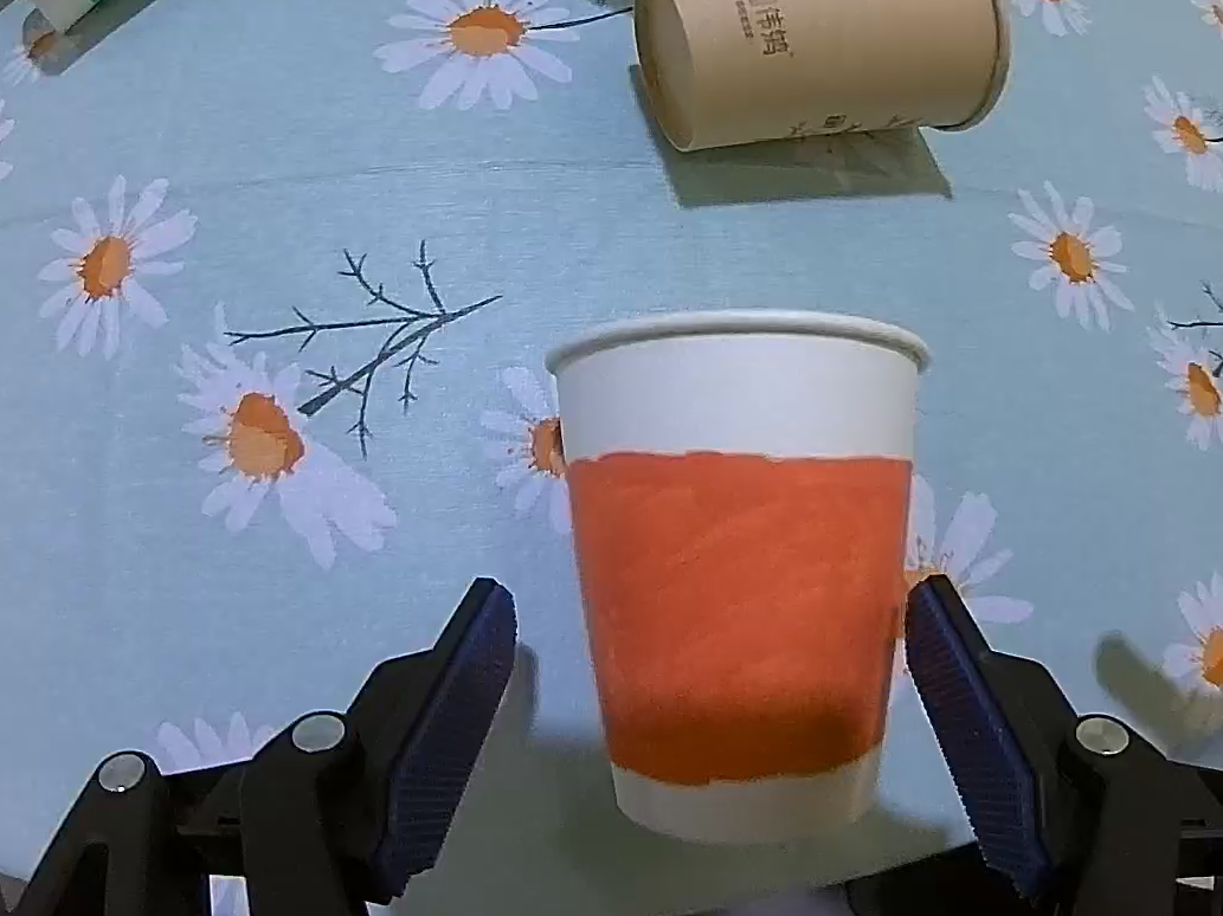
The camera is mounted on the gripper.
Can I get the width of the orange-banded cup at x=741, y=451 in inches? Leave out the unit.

2.2

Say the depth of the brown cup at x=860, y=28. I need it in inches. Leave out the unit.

6.4

